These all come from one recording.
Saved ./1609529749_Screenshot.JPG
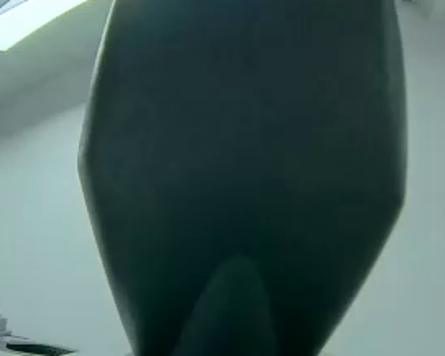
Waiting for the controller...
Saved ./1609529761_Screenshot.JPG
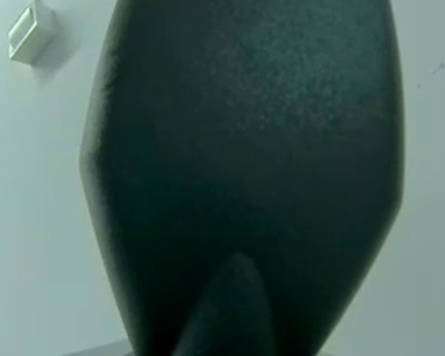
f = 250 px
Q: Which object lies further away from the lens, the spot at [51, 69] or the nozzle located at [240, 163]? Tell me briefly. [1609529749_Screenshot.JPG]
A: The spot at [51, 69] is more distant.
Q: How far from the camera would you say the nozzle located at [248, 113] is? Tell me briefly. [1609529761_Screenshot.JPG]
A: Its depth is about 5.3 cm.
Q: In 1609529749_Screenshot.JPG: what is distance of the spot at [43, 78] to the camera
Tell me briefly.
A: Estimated at 140.0 cm.
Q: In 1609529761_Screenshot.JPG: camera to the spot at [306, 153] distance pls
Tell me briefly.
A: Looks like 5.4 cm.
